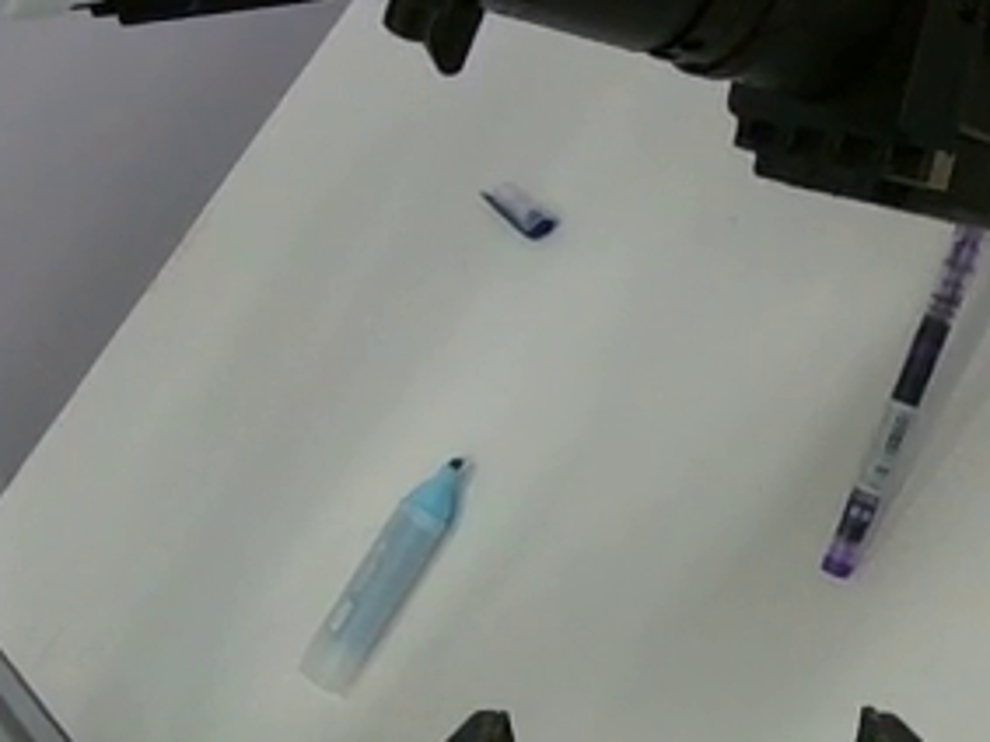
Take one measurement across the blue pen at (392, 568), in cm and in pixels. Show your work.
True size ≈ 10.2 cm
Endpoints: (320, 681), (462, 460)
Apparent size = sqrt((462 - 320)^2 + (681 - 460)^2) = 263 px
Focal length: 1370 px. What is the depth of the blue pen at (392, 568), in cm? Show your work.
Depth = focal length * true size / apparent size = 1370 * 10.2 / 263 = 53.1 cm
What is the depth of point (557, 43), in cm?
62.0
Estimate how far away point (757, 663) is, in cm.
44.1
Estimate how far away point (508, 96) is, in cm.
62.3
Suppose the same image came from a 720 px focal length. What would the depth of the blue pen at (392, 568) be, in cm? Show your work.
Depth = focal length * true size / apparent size = 720 * 10.2 / 263 = 27.9 cm
